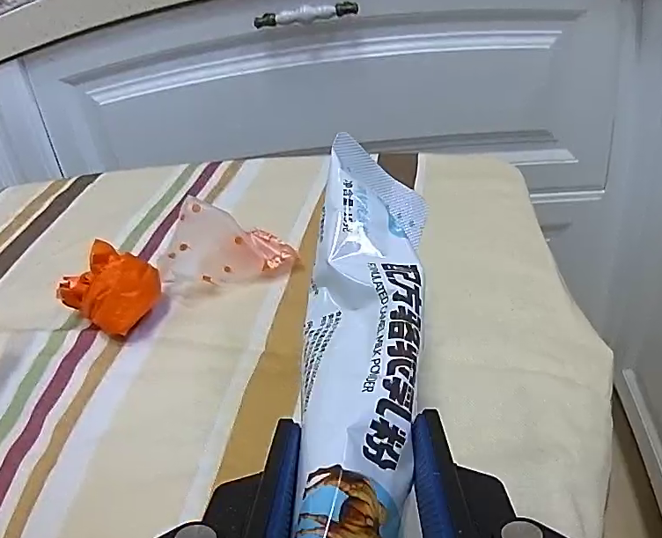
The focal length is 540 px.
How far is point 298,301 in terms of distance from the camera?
0.27 m

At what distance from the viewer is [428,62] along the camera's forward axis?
0.61 metres

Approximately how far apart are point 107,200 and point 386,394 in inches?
14.28

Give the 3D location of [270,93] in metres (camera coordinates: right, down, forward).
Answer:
(-0.074, -0.214, 0.634)

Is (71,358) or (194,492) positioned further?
(71,358)

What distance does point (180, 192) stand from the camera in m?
0.40

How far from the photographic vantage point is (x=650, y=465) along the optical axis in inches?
25.40

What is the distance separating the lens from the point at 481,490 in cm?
8.9

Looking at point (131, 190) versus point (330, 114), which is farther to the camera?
point (330, 114)

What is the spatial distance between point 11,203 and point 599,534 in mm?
527

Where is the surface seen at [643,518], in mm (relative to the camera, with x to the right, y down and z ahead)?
(481, 379, 667)

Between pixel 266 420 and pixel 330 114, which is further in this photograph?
pixel 330 114

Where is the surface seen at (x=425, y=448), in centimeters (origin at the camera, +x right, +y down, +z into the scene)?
(1.9, 3.6, 10.4)

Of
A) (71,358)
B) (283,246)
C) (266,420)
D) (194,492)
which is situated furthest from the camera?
(283,246)

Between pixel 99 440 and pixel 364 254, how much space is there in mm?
146

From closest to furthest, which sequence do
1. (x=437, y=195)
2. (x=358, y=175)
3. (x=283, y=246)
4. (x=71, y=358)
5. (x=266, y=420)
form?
(x=358, y=175) < (x=266, y=420) < (x=71, y=358) < (x=283, y=246) < (x=437, y=195)

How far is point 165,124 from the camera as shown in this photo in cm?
66.0

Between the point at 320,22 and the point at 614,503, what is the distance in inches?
31.81

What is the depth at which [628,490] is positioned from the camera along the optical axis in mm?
717

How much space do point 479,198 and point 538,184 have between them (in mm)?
428

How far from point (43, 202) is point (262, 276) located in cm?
27.7

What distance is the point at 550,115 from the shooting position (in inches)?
25.31

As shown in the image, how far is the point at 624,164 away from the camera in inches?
26.10
